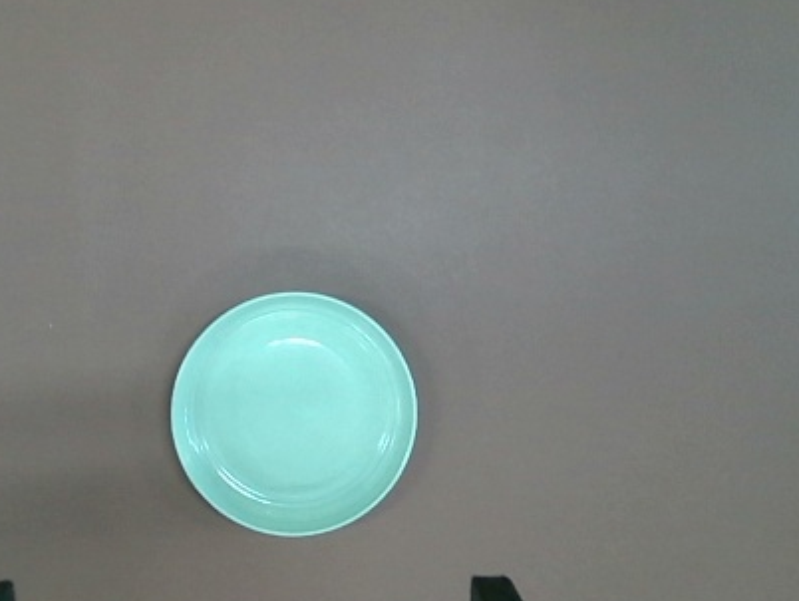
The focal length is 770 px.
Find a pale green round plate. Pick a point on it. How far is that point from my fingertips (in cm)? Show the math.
Where the fingertips would meet: pixel (244, 592), depth ≈ 16.4 cm
Pale green round plate: pixel (293, 402), depth ≈ 64.2 cm
Ahead = object depth - fingertip depth = 64.2 - 16.4 = 47.8 cm
Right of the fingertips ≈ 0.9 cm
Down from the fingertips ≈ 1.6 cm
Total distance = √(ahead² + right² + down²) = √(47.8² + 0.9² + 1.6²) = 47.8 cm
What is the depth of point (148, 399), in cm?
64.2
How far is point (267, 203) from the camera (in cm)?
63.8
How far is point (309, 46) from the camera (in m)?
0.633
